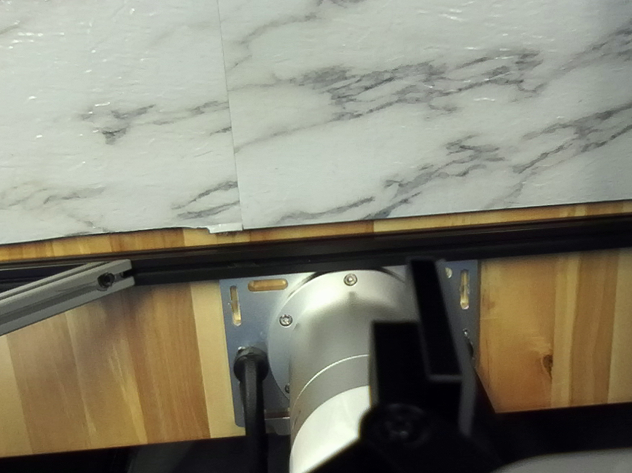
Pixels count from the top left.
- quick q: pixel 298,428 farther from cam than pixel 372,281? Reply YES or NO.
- NO
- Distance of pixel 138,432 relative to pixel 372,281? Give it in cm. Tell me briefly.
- Around 22.4 cm.
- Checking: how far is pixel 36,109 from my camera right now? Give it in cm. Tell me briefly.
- 50.5 cm or so.
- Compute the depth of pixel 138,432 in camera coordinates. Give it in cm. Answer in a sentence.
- It's 58.9 cm away.
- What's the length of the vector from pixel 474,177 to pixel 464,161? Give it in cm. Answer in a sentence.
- I'd say 1.4 cm.
